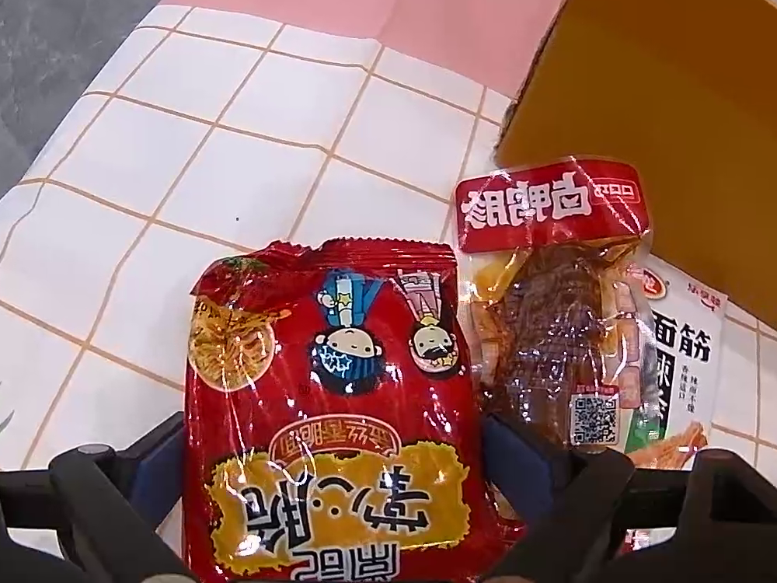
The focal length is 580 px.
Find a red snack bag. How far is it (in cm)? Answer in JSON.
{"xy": [331, 408], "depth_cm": 13.1}
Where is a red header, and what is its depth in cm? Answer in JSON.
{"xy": [569, 200], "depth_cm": 18.3}
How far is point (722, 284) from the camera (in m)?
0.20
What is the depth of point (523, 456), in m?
0.11
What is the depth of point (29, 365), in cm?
16.4
